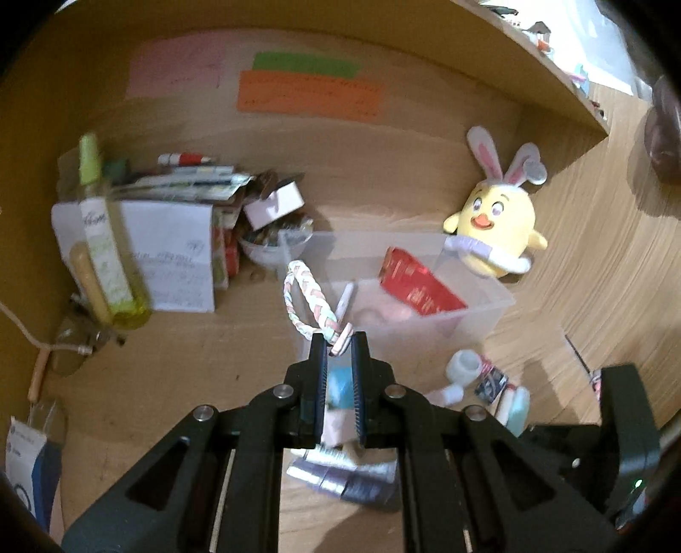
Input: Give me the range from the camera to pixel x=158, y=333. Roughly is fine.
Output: about 240 mm
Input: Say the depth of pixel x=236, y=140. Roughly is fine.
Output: about 314 mm
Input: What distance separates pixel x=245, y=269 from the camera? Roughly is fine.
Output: about 355 mm
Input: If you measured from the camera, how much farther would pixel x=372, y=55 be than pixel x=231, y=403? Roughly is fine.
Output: about 80 mm
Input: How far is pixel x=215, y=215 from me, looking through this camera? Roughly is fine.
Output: about 264 mm
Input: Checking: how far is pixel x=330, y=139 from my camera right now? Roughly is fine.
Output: about 353 mm
